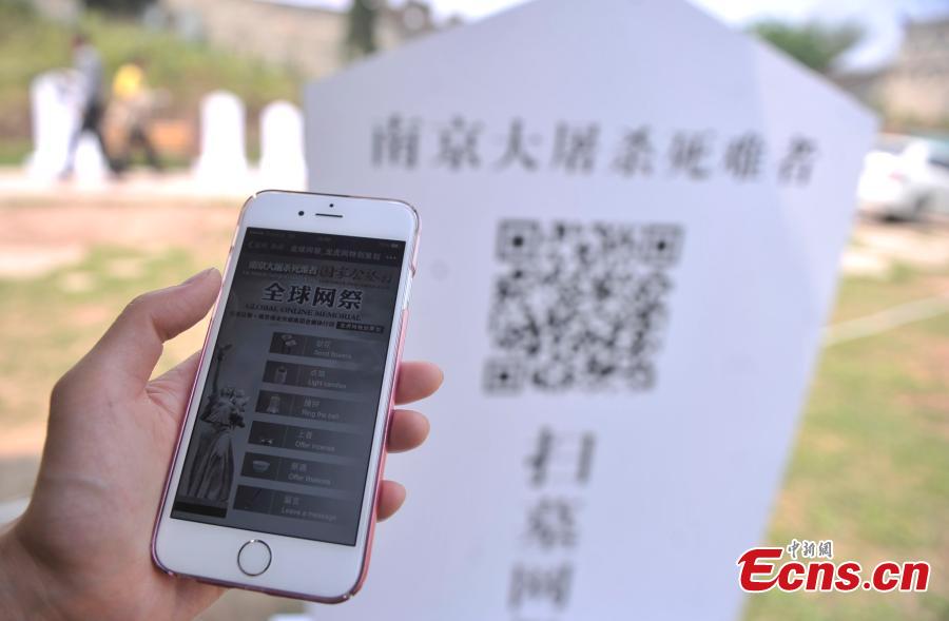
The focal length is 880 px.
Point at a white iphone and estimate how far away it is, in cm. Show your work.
Position in the image: (291, 400)
Endpoints: (247, 586), (342, 197)
Size in pixels = sqrt((342 - 247)**2 + (586 - 197)**2) = 400 px
Actual size ~ 13.6 cm
Distance = focal length * actual size / size in pixels = 880 * 13.6 / 400 = 29.9 cm
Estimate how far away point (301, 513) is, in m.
0.29
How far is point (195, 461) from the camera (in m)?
0.29
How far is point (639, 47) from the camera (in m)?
0.37
